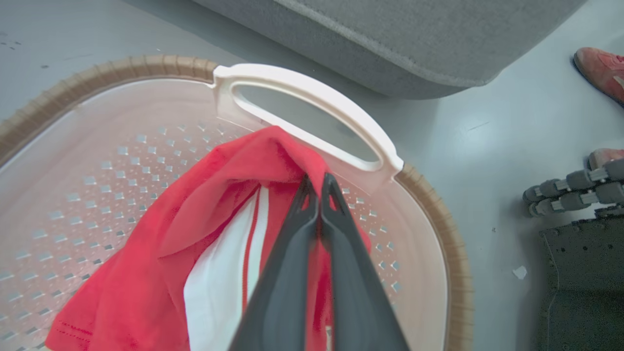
### The spot at pixel 356,195 or the spot at pixel 454,166, which one's closer?
In this photo, of the spot at pixel 454,166 and the spot at pixel 356,195, the one closer to the camera is the spot at pixel 356,195.

### How far is the spot at pixel 109,324 from where the picture was taken?
The spot at pixel 109,324 is at a depth of 14.8 cm.

### Out of the spot at pixel 570,94 and the spot at pixel 100,41, which one is the farther away?
Of the two, the spot at pixel 570,94 and the spot at pixel 100,41, the farther is the spot at pixel 570,94.

### Depth check: is the spot at pixel 370,95 in front of the spot at pixel 293,83 from the camera's point of view? (Y/N)
N

